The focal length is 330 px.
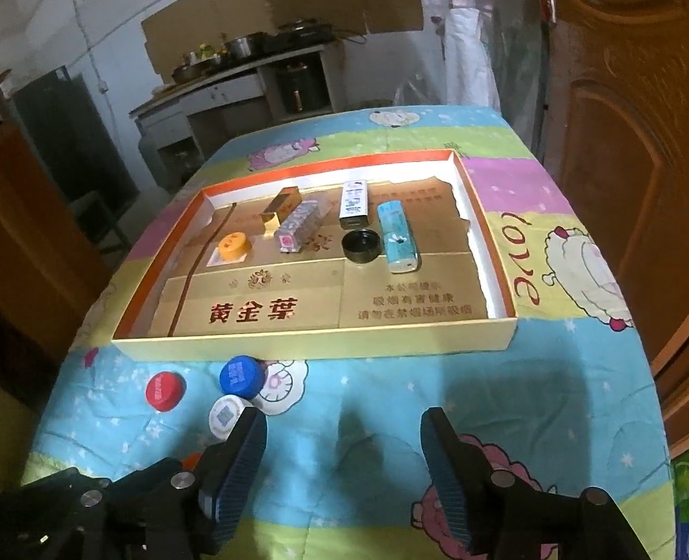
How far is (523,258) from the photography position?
9.56 inches

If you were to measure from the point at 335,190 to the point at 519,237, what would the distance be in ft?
0.646

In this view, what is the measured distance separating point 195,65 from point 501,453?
6.699ft

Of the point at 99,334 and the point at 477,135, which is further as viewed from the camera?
the point at 477,135

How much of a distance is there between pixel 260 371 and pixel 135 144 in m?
2.914

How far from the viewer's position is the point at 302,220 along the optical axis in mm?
282

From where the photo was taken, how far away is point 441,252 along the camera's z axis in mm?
257

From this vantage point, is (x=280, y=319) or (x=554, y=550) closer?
(x=554, y=550)

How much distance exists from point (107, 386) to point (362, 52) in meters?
2.061

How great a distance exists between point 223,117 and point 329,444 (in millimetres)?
2101

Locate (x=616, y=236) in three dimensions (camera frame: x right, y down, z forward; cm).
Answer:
(57.8, -11.8, 53.4)

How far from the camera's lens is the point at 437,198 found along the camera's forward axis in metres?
0.313

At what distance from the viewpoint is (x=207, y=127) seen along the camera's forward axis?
175.4 cm

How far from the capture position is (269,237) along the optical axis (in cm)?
31.1

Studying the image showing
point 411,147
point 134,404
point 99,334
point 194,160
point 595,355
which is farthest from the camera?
point 194,160

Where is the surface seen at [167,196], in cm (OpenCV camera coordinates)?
(-135.9, -68.5, 227.5)

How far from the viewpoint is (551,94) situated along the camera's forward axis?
0.809 metres

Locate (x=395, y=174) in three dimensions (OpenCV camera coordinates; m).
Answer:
(0.055, -0.116, 0.349)

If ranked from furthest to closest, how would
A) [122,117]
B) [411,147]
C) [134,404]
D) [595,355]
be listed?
[122,117] → [411,147] → [134,404] → [595,355]

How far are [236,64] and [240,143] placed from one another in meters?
1.215

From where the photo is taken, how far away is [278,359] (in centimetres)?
21.8

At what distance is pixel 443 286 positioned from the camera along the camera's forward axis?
9.23 inches

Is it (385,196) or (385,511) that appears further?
(385,196)
